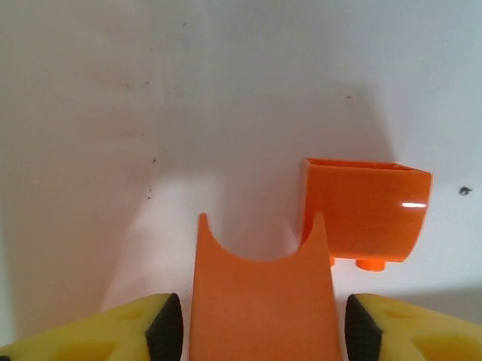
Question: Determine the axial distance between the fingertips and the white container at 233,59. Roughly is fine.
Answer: 6 cm

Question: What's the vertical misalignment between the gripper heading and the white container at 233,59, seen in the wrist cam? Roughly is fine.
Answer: up: 5 cm

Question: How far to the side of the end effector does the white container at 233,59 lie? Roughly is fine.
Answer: left: 1 cm

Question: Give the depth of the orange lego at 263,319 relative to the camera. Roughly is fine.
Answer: 8 cm

